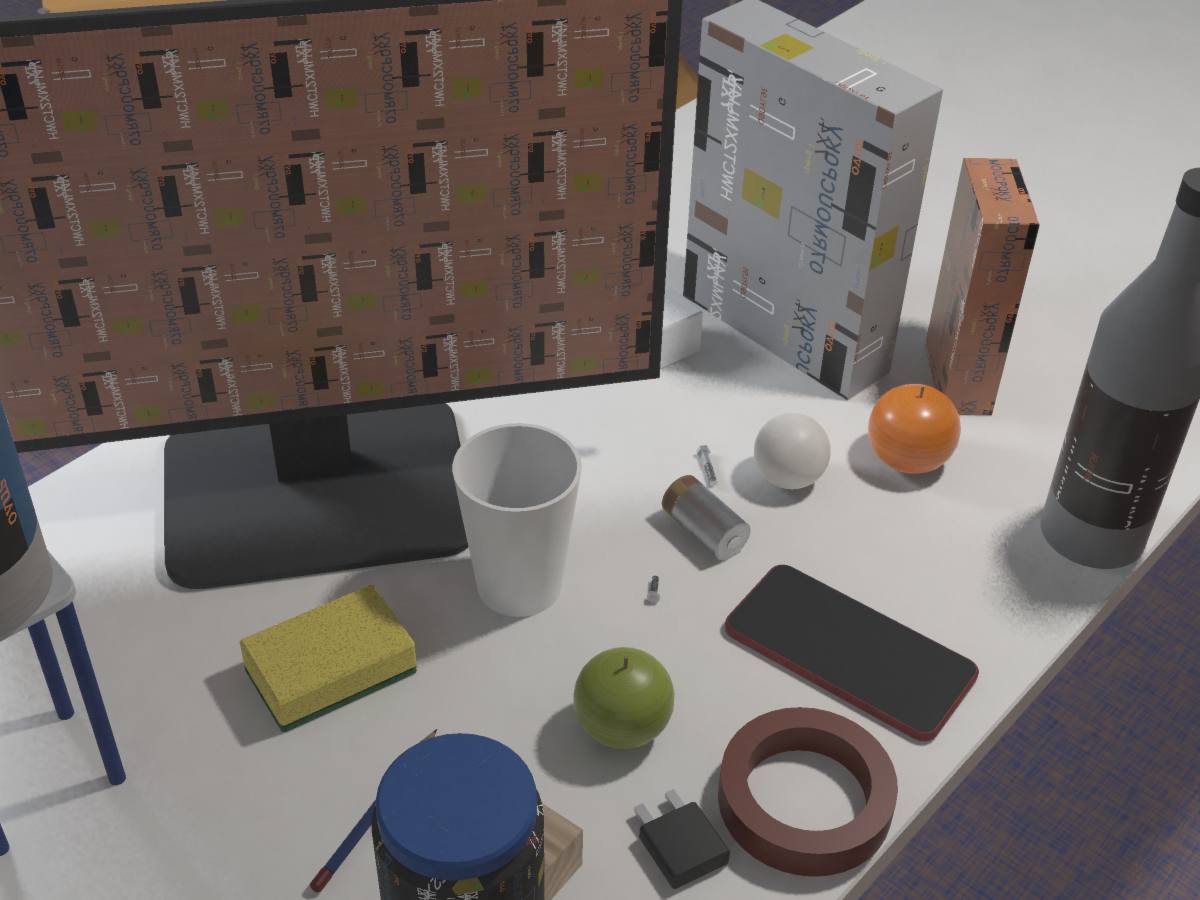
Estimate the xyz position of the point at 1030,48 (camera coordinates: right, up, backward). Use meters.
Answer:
(0.462, 0.431, -1.693)

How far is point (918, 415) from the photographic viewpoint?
45.46 inches

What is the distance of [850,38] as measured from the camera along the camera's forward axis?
5.582 ft

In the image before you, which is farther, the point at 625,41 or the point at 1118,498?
the point at 1118,498

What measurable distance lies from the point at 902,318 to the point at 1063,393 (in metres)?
0.151

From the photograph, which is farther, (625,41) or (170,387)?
(170,387)

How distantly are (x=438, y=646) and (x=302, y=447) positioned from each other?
0.191 meters

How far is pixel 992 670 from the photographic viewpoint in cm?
105.5

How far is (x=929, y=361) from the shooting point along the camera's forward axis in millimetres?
1291

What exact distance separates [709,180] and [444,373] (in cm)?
29.4

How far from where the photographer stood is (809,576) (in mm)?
1104

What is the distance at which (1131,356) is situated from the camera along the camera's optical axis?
1.008 metres

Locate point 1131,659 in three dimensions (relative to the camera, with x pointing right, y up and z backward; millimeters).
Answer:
(688, -271, -2042)

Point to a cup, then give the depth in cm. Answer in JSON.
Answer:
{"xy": [518, 537], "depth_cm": 101.6}

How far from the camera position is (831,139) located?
44.76 inches

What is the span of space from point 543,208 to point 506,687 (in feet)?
1.036

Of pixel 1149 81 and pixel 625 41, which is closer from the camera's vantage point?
pixel 625 41

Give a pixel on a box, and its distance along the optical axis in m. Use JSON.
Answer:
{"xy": [981, 282], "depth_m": 1.159}

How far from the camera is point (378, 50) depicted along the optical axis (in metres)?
0.936
